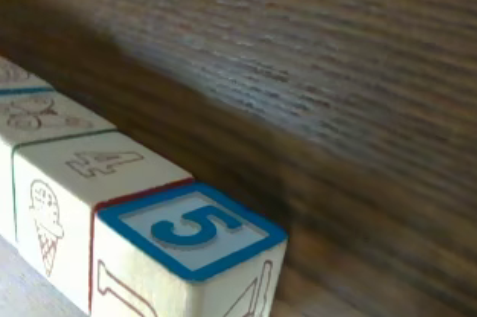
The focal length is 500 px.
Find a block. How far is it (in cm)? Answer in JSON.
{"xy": [189, 252], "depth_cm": 9.4}
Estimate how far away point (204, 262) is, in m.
0.09
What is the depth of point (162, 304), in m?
0.09
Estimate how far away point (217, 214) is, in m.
0.11
